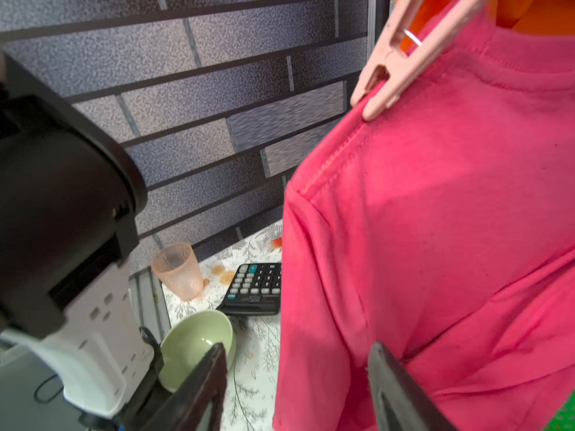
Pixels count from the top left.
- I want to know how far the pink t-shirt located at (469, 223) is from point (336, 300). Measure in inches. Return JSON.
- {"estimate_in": 4.8}
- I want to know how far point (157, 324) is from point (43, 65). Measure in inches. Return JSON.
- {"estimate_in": 17.2}
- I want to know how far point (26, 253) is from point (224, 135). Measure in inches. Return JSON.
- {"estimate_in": 19.5}
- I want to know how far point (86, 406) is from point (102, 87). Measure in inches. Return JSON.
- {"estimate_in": 17.1}
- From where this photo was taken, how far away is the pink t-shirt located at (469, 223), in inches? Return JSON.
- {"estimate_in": 7.1}
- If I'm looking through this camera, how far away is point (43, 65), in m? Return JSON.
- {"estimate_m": 0.378}
